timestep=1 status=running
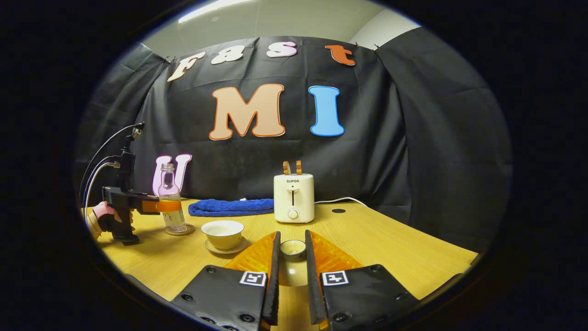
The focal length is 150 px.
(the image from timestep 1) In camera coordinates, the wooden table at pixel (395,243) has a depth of 22.4 cm.
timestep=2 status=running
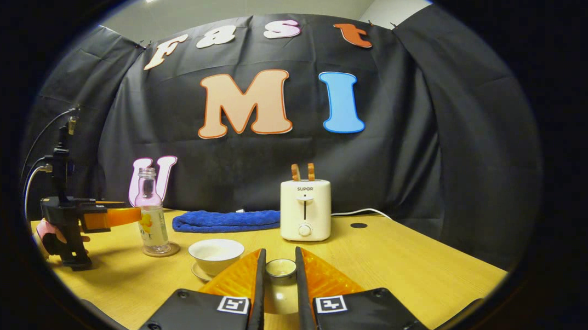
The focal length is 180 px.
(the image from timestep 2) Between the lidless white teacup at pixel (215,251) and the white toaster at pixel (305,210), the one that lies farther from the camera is the white toaster.
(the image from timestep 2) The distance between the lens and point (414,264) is 21.3 cm.
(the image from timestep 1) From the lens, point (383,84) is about 63.3 cm away.
